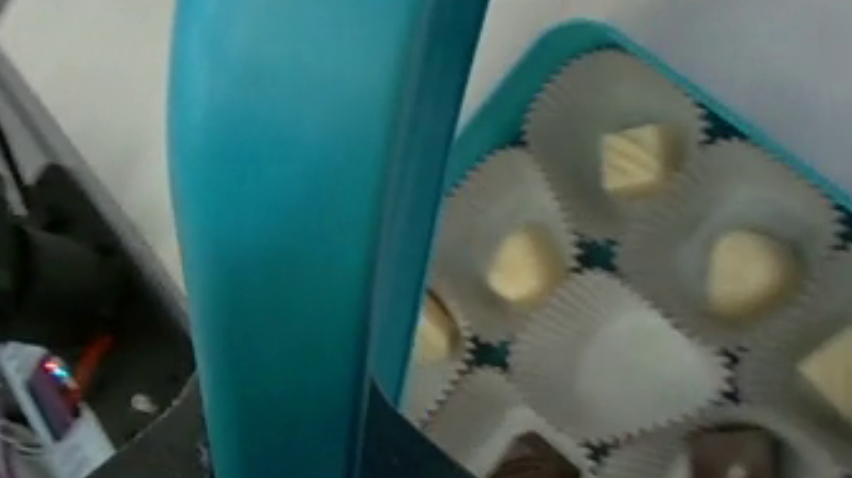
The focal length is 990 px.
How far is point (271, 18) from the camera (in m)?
0.061
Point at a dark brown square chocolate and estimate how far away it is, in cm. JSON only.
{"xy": [532, 476], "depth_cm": 37.0}
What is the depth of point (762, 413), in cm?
31.8
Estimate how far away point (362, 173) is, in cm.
6.2
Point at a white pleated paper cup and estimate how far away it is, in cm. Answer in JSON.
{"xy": [602, 92], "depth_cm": 39.0}
